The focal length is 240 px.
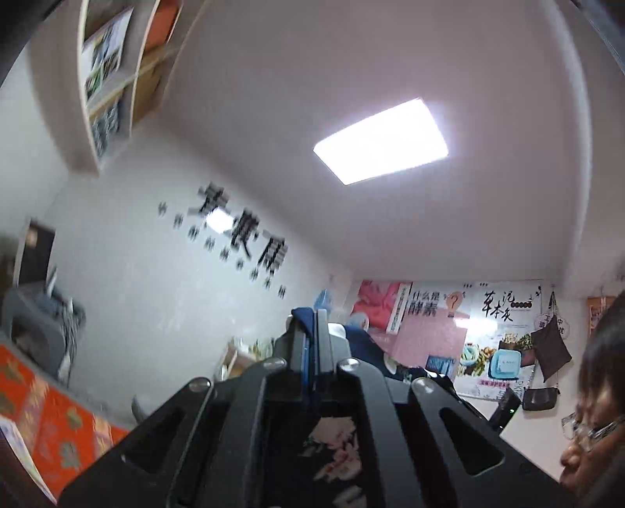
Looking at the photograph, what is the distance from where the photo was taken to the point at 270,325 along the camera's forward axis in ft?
5.535

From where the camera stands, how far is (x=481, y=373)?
1.034 meters

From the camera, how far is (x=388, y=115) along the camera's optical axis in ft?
2.346

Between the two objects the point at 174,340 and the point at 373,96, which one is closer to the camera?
the point at 373,96

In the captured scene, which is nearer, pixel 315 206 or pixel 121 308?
pixel 121 308

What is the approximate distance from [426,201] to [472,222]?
0.945ft

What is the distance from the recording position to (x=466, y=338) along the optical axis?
1239 millimetres

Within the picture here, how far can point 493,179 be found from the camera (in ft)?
2.617

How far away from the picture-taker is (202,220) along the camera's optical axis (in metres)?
1.401

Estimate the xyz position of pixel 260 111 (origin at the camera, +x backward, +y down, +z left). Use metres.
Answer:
(-1.009, -0.701, 0.269)

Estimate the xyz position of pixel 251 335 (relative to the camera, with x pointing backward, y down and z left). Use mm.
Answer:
(-1574, 584, 451)

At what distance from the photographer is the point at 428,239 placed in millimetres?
1346

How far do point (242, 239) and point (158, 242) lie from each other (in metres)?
0.579

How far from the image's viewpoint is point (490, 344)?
1.094 metres

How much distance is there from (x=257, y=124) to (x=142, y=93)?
0.673 m

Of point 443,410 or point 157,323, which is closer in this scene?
point 443,410

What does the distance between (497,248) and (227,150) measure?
177.1cm

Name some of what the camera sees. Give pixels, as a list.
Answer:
- garment (332, 449)
